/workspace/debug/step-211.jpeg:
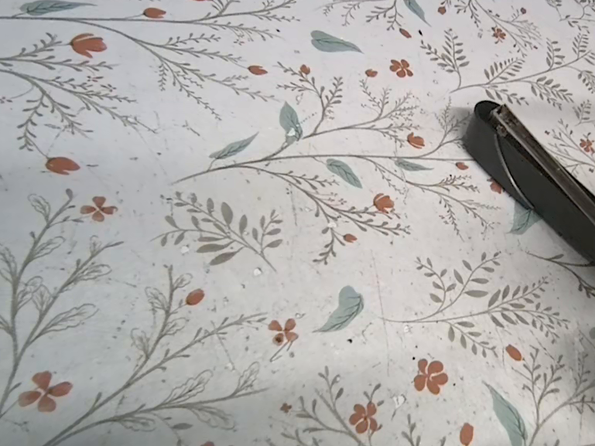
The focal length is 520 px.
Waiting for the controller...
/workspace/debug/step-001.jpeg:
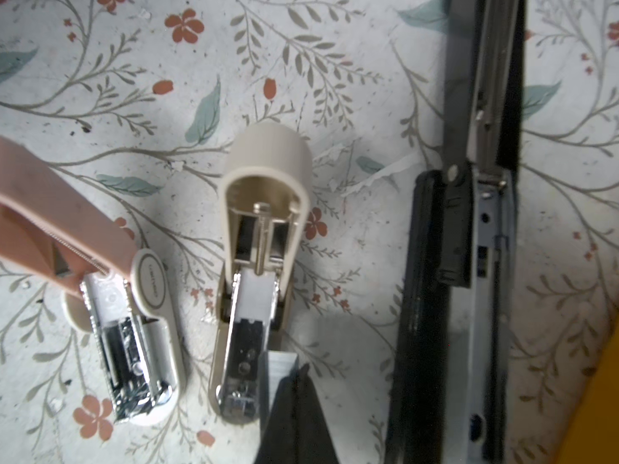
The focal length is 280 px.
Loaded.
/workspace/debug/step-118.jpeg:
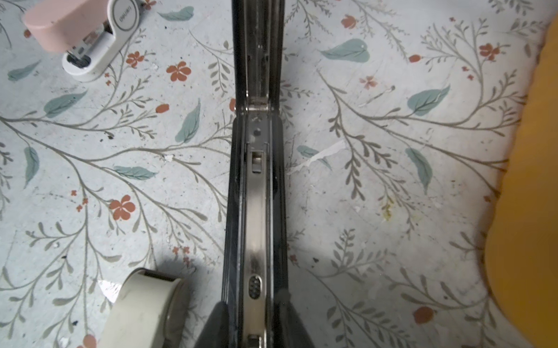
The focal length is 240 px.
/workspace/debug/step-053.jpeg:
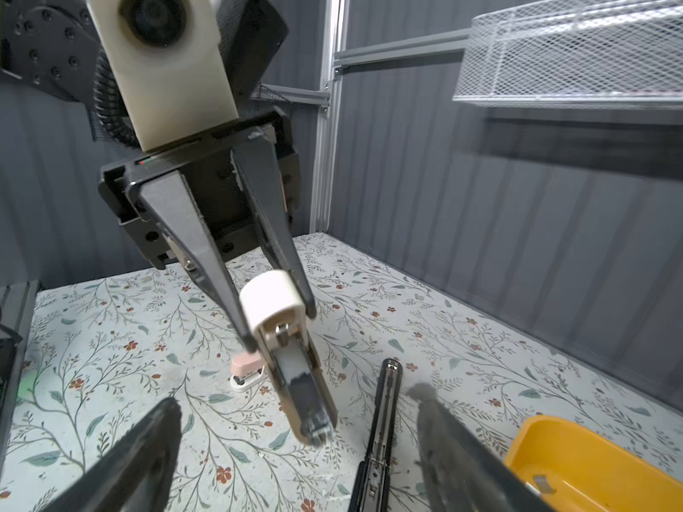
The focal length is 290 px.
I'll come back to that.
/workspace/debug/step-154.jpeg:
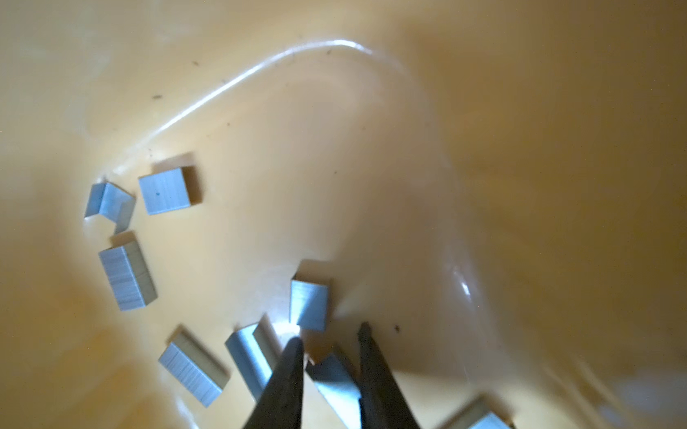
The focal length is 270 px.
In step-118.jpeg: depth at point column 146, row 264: 5.0 inches.
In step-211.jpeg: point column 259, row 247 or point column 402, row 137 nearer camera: Point column 259, row 247.
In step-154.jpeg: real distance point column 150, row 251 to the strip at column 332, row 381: 3.1 inches.
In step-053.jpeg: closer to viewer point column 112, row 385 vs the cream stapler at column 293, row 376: The cream stapler at column 293, row 376.
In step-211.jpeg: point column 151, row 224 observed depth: 10.2 inches.
